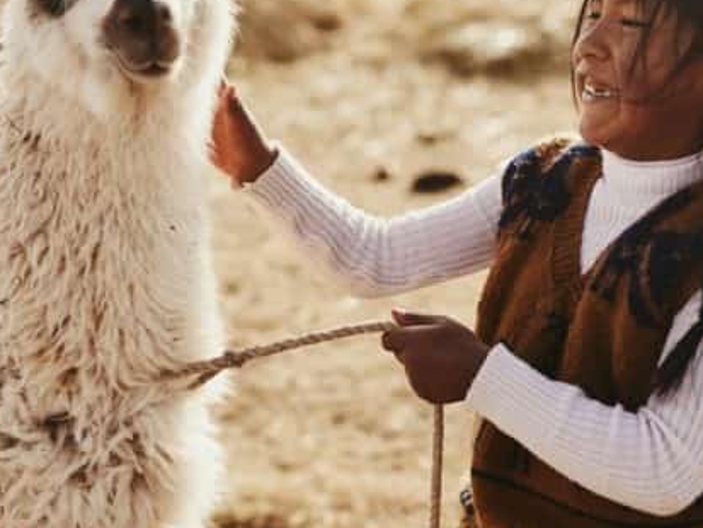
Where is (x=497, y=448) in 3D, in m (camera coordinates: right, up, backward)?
(0.23, -0.29, -2.18)

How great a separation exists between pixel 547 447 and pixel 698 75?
58 cm

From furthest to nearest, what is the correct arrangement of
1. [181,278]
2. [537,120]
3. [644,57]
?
[537,120]
[181,278]
[644,57]

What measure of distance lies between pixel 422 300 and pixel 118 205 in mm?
4042

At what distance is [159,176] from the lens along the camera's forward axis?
2.32m

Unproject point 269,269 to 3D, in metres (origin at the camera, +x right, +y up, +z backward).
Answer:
(-0.41, -0.03, -6.60)

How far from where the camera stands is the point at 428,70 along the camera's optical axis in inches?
444

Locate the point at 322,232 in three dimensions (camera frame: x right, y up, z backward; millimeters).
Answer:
(-55, 59, -2468)

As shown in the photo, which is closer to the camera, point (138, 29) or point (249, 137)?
point (138, 29)

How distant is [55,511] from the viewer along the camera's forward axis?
2.25 m

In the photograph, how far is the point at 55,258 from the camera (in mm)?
2308

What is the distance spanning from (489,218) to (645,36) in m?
0.53

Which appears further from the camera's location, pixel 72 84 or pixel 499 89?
pixel 499 89

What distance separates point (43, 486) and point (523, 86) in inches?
348

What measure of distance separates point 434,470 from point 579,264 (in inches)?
15.8

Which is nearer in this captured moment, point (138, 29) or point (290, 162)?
point (138, 29)

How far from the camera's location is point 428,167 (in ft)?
27.8

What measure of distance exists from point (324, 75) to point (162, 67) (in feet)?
30.4

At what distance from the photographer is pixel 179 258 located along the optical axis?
2.35 meters

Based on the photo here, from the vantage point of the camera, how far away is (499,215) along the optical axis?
7.82 ft

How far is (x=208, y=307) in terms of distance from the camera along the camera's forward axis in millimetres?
2411

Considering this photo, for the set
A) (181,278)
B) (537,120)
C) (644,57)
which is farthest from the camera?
(537,120)

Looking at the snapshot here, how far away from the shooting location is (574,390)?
1.92 metres
